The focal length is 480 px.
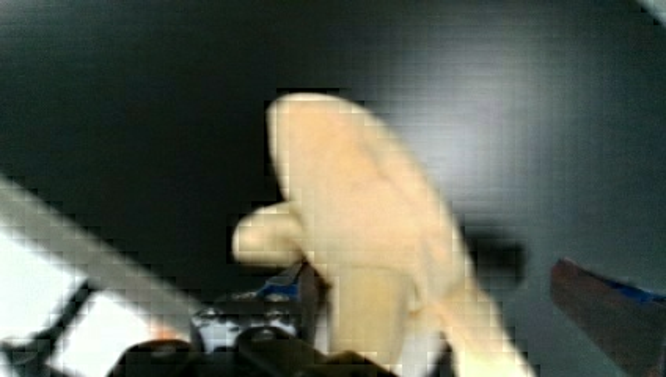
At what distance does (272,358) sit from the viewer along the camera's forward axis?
3.71 inches

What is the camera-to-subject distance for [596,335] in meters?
0.144

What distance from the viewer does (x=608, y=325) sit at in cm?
13.8

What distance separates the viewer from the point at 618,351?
0.132 meters

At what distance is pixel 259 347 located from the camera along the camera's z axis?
0.098 m

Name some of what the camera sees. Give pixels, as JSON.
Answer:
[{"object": "banana", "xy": [369, 236]}]
